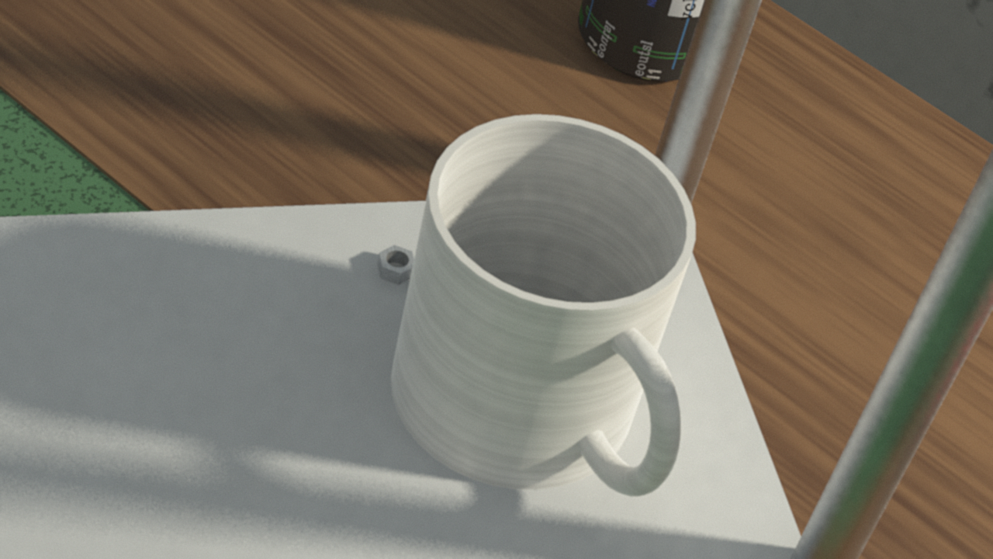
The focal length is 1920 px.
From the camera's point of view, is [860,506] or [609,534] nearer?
[860,506]

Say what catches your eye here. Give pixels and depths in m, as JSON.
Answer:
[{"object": "mug", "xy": [529, 355], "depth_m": 0.622}]

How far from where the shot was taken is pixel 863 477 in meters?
0.61

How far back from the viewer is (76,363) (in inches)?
26.68

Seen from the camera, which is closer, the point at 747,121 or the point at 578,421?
the point at 578,421

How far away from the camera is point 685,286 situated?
2.476 ft

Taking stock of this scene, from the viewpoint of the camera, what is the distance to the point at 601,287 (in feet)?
2.32

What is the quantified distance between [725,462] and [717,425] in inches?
0.67

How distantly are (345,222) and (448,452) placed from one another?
0.12m

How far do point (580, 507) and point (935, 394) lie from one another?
14.5 cm

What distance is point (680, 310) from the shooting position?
74.5 cm

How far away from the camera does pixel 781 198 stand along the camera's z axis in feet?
2.69

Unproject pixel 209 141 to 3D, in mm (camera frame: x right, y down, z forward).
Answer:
(-117, -56, 783)

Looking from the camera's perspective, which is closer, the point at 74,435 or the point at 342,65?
the point at 74,435

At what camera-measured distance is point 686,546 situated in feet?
2.20

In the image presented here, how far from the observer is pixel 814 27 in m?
1.22

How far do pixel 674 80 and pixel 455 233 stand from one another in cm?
20.1

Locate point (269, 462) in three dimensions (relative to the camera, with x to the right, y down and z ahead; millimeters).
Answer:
(-78, 63, 663)
